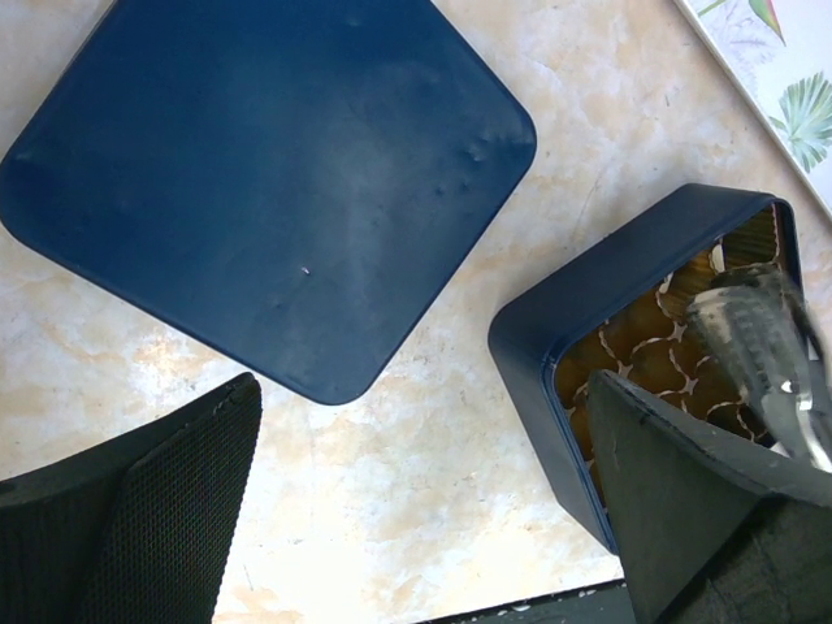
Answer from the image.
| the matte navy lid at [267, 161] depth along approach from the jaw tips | 12.6 cm. |
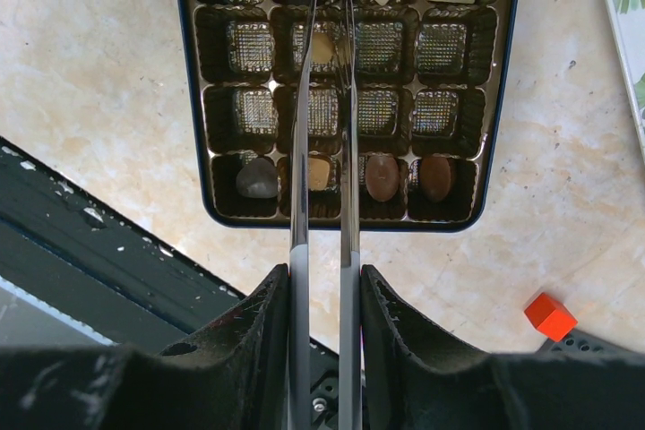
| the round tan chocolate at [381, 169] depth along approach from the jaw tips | 12.1 cm. |
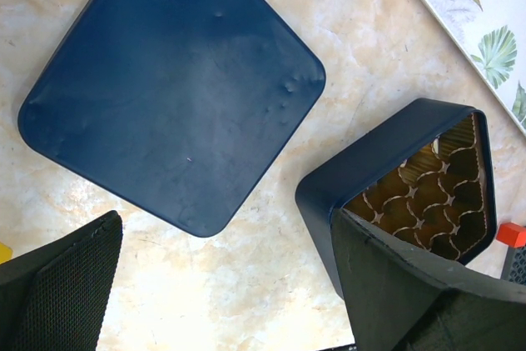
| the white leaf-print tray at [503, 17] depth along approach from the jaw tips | 28.2 cm. |
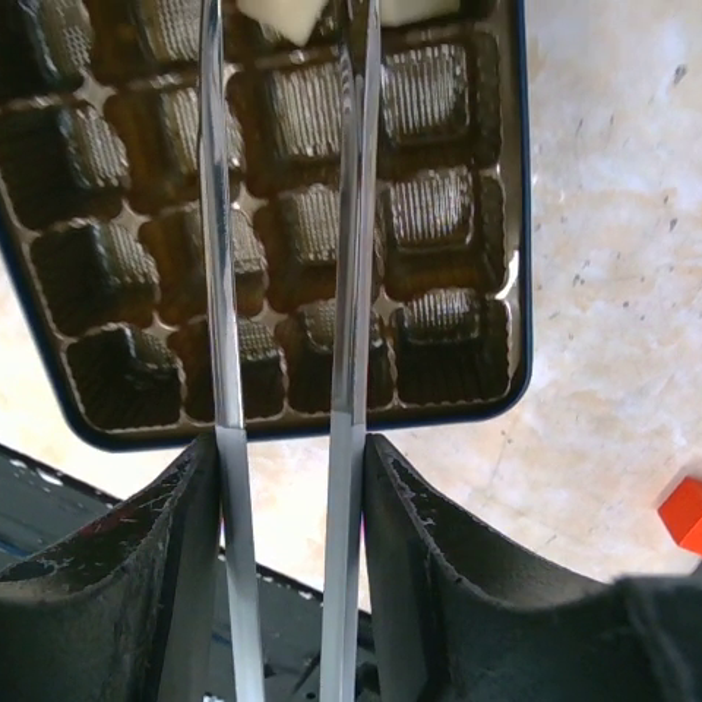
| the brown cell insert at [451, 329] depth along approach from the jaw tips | 8.2 cm. |
